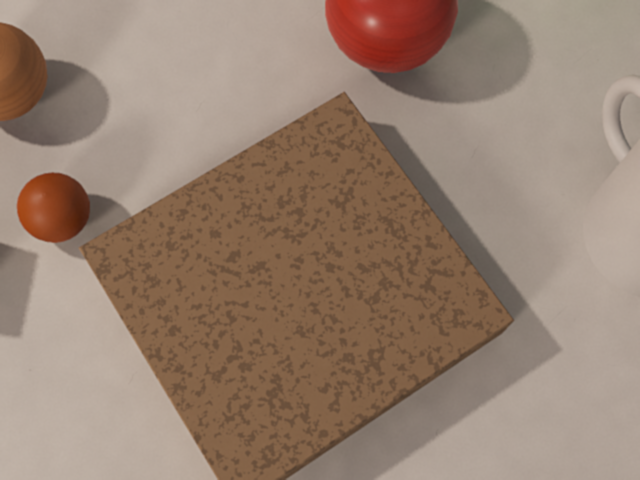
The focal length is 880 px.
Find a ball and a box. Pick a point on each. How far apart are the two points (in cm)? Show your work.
Ball: at (53, 207), depth ≈ 47.9 cm
Box: at (294, 294), depth ≈ 46.9 cm
Gap in the image plane ≈ 13.9 cm
Depth gap = 47.9 - 46.9 = 1.0 cm
Distance = √(gap in the image plane² + depth gap²) = √(13.9² + 1.0²) = 13.9 cm
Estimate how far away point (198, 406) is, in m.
0.450
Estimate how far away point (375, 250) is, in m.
0.477
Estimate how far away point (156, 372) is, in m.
0.455
